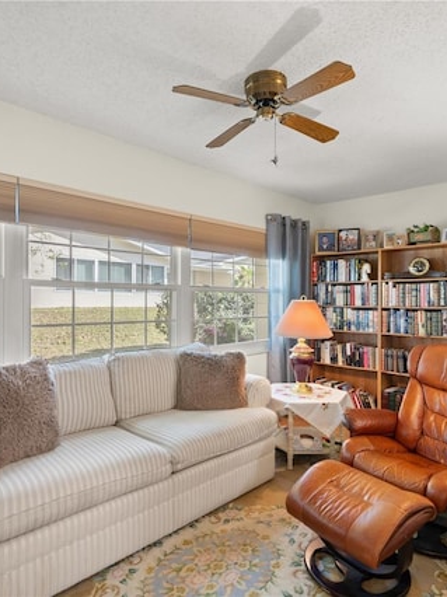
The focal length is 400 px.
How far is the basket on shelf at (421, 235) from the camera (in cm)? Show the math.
Endpoints: (406, 235), (440, 233)
Physical size ≈ 31.9 cm
Apparent size = √((440 − 406)² + (235 − 233)²) = 34 px
Depth = focal length × physical size ÷ apparent size = 400 × 31.9 ÷ 34 = 375.3 cm
